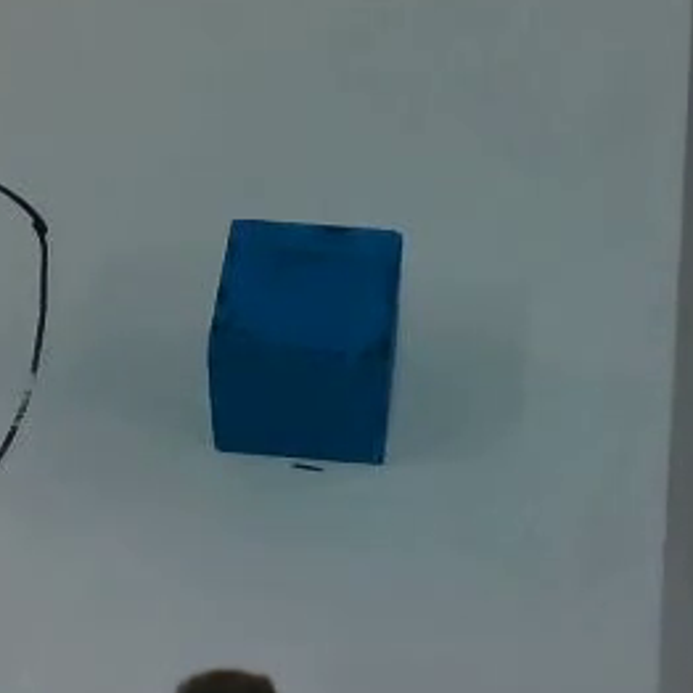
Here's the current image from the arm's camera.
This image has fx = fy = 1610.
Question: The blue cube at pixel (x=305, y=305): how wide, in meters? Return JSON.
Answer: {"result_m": 0.050}

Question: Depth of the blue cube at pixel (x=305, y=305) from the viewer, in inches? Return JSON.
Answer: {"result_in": 17.2}

